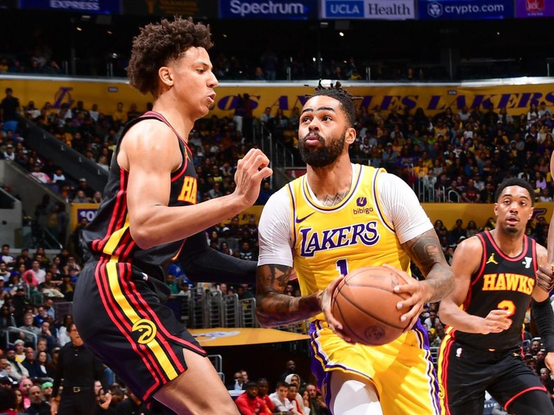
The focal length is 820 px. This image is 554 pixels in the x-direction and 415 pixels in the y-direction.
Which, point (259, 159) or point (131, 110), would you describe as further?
point (131, 110)

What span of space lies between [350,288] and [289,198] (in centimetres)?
104

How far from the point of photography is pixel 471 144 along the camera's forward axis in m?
25.2

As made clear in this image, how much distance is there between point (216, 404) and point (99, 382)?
21.4 ft

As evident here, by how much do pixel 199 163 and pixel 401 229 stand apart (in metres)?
18.1

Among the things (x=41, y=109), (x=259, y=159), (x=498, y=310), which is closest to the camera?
(x=259, y=159)

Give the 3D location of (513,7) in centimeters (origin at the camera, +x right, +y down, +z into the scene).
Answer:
(799, -677, 2775)

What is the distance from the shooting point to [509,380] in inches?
247

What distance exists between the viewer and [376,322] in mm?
3871

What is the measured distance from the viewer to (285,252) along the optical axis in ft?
15.5

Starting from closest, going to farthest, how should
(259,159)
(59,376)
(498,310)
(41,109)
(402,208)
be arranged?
(259,159), (402,208), (498,310), (59,376), (41,109)

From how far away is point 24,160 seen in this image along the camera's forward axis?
68.0ft

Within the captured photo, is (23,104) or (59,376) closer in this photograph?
(59,376)

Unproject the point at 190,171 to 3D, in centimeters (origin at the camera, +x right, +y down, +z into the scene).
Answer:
(-43, -18, 405)

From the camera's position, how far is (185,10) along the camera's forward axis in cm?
2625

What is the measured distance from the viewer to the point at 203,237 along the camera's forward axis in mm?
4809

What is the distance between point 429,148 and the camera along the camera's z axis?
2512 cm

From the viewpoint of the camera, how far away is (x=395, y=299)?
3.84 metres

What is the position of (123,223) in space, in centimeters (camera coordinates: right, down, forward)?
(-73, 8, 390)

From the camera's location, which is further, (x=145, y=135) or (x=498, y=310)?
(x=498, y=310)

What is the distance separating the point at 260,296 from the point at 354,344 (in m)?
0.79

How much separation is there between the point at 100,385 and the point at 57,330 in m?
3.80

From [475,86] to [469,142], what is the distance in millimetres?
3139
